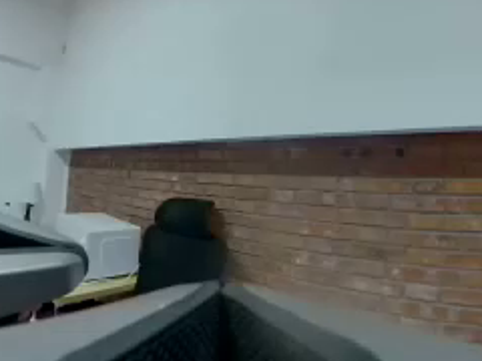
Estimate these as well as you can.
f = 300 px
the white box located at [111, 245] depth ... 1.29 m
